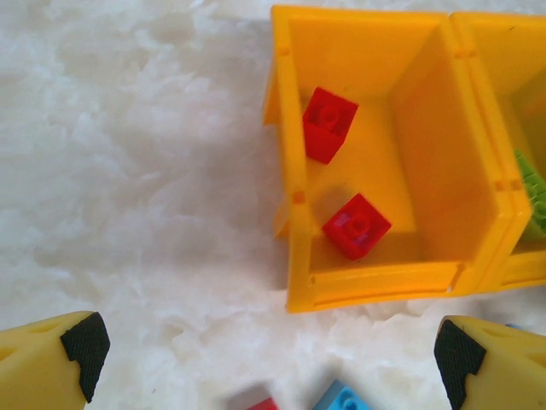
Prompt: how far is the red lego seen at (357, 226) in front of gripper along the direction its pointing
No need to be exact.
Response: About 0.13 meters

Prompt: Approach-axis distance from fingertips to the blue lego seen at (338, 397), please. No need to be exact.
Response: About 0.06 meters

Prompt: Which way to the blue lego seen at (338, 397) from the tool tip, left or right?
Response: Right

Prompt: Q: lateral offset of the red lego seen at (357, 226) from the end effector's fingertips. No need to be exact.
Response: Right by 0.06 meters

